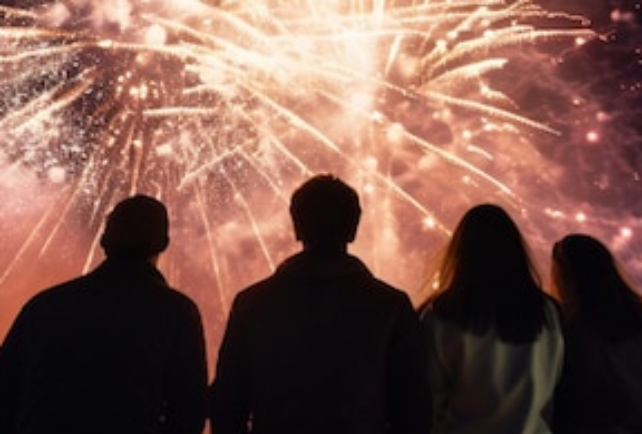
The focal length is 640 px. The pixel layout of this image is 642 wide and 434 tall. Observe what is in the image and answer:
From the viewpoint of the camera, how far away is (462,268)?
3.42 m

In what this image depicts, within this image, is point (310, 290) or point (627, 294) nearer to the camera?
point (310, 290)

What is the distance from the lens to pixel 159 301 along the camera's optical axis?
3.11 metres

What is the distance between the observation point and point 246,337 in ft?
10.0

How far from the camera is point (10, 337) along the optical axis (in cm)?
316

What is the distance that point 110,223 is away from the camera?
329 cm

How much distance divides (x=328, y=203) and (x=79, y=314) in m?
1.27

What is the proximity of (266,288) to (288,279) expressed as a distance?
0.37ft

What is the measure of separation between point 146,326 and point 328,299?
2.79 ft

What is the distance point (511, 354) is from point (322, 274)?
1006mm

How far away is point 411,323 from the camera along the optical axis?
9.78 ft

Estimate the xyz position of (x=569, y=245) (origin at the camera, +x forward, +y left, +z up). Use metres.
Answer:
(3.75, -1.45, -0.16)

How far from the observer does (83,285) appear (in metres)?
3.08

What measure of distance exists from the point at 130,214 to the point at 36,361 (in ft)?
2.63

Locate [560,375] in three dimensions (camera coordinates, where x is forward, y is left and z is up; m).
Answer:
(3.36, -1.22, -0.80)

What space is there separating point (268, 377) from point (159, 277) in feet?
2.67

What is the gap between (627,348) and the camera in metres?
3.40

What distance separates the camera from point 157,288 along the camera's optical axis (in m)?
3.18

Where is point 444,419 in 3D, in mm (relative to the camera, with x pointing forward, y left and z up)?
(3278, -612, -989)

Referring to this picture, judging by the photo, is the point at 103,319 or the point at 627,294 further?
the point at 627,294
